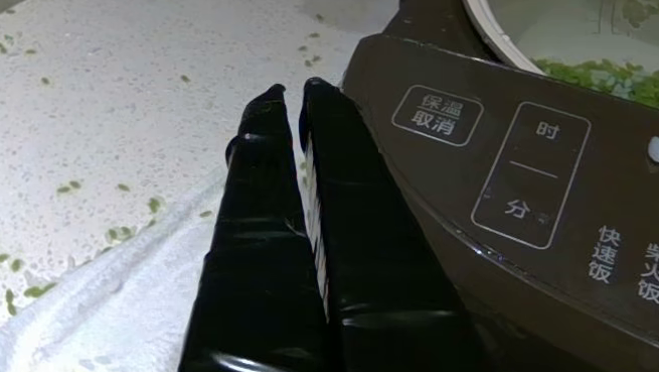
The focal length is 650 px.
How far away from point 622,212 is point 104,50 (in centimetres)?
44.2

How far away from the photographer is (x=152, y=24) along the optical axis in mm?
540

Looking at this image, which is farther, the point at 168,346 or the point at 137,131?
the point at 137,131

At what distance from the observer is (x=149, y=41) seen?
20.61 inches

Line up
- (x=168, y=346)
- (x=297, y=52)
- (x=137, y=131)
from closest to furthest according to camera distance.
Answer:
(x=168, y=346), (x=137, y=131), (x=297, y=52)

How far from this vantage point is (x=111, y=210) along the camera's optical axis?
0.400 meters

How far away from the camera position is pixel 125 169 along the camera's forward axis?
0.423 meters

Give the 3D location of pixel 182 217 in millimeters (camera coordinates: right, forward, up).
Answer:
(-90, 392, -19)

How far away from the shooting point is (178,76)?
0.495 meters

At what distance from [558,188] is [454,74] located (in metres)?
0.048

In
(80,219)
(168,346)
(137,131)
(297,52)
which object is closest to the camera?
(168,346)

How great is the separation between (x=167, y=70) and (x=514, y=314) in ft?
1.318

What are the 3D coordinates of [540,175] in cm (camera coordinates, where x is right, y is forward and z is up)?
(5.4, 17.4, 0.3)

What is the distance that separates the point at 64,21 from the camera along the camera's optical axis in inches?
20.91

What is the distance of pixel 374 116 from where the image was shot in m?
0.189

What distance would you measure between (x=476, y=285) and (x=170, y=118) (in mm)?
342

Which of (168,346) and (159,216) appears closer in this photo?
(168,346)

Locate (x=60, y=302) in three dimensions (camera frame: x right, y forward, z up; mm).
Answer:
(-147, 347, -64)

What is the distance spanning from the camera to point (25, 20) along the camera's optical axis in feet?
1.733

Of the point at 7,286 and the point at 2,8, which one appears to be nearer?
the point at 7,286

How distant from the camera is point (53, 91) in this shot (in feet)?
1.546

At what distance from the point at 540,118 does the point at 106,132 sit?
33.8cm
